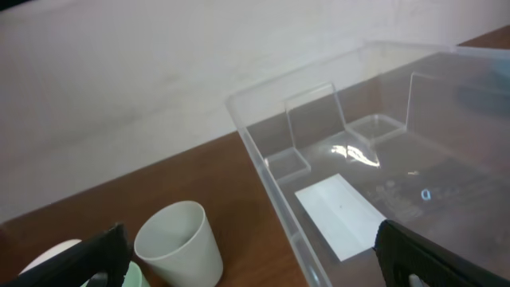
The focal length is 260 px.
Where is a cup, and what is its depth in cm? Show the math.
Position in the image: (179, 262)
Edge pixels: (146, 262), (213, 237)
Span in the image = sqrt((213 - 146)^2 + (262 - 237)^2) = 72 px
Physical span ≈ 6.6 cm
Distance = focal length * physical span / span in the image = 260 * 6.6 / 72 = 23.8 cm
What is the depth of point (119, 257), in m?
0.09
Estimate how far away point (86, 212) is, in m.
0.53
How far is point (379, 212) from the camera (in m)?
0.30
